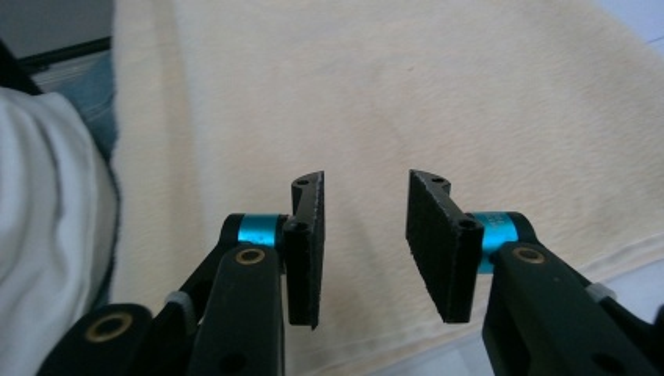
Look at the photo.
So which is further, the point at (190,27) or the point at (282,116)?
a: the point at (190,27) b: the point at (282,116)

a: the point at (190,27)

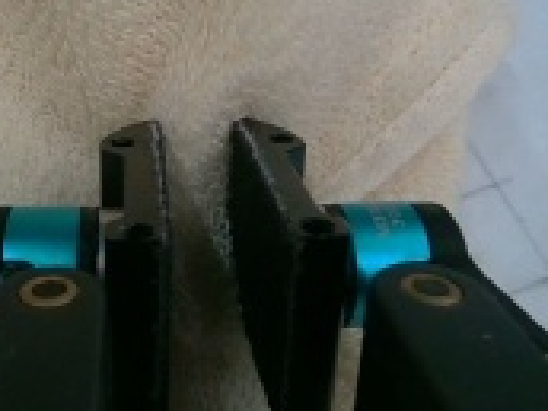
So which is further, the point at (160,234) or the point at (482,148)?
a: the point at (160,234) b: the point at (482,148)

b: the point at (482,148)

